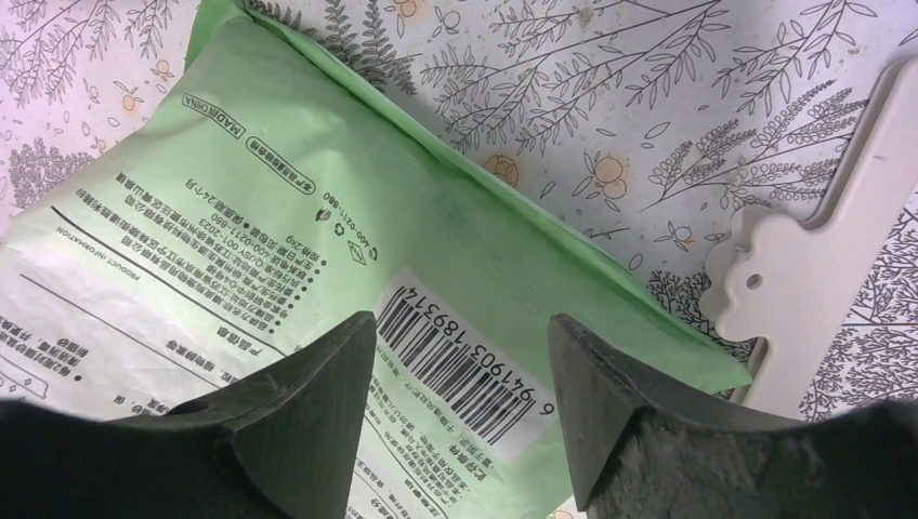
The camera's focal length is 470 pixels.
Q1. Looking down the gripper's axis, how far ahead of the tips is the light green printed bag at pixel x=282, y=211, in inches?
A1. 1.4

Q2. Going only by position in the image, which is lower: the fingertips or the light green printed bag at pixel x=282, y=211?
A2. the fingertips

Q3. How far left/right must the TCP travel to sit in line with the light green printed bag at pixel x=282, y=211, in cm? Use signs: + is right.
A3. -6.2

